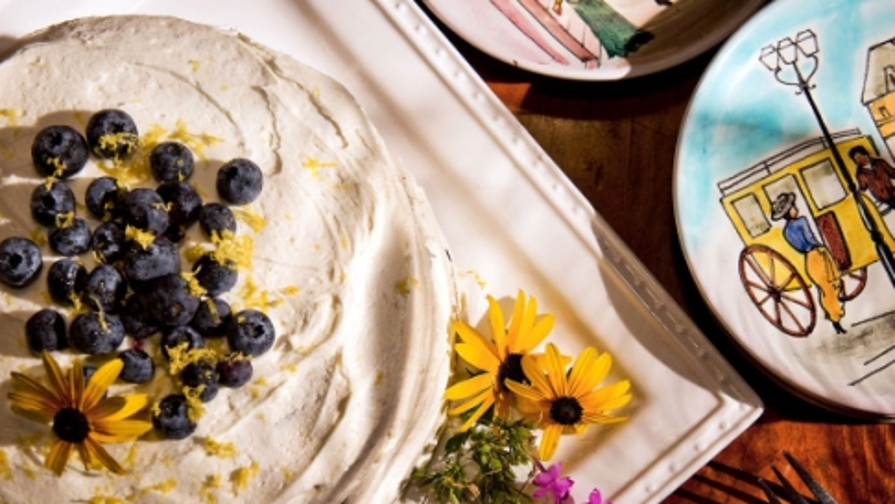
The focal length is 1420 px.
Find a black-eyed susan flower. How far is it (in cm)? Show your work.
Pixel: (82, 412)
Edge pixels: (11, 377), (137, 436)
Apparent span = √((137 − 11)² + (436 − 377)²) = 139 px
Real span ≈ 4.5 cm
Depth = focal length × real span ÷ apparent span = 1420 × 4.5 ÷ 139 = 46.0 cm
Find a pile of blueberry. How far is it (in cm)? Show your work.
Pixel: (137, 264)
Edge pixels: (56, 128), (214, 394)
Apparent span = √((214 − 56)² + (394 − 128)²) = 309 px
Real span ≈ 10.2 cm
Depth = focal length × real span ÷ apparent span = 1420 × 10.2 ÷ 309 = 46.9 cm
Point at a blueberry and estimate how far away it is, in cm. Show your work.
Pixel: (179, 207)
Edge pixels: (178, 181), (181, 237)
Apparent span = √((181 − 178)² + (237 − 181)²) = 56 px
Real span ≈ 1.8 cm
Depth = focal length × real span ÷ apparent span = 1420 × 1.8 ÷ 56 = 45.6 cm
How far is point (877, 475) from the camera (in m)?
0.593
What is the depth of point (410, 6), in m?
0.570
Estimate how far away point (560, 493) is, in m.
0.557
